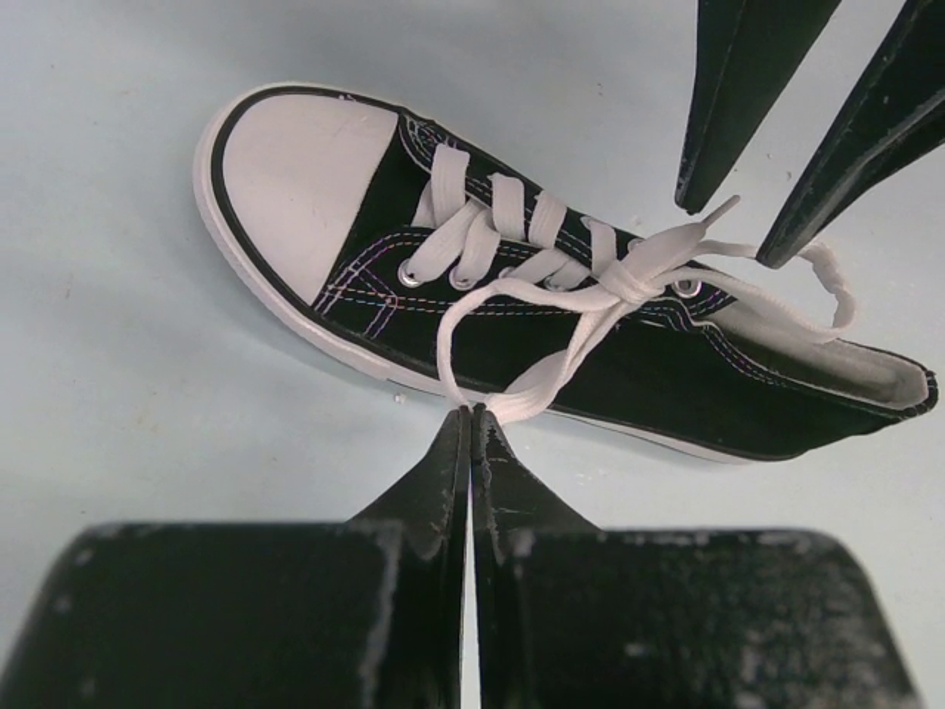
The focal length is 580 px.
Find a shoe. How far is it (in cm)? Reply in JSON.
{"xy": [356, 214], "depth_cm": 18.1}
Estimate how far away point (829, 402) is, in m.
0.197
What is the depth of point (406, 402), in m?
0.225
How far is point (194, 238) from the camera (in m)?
0.212
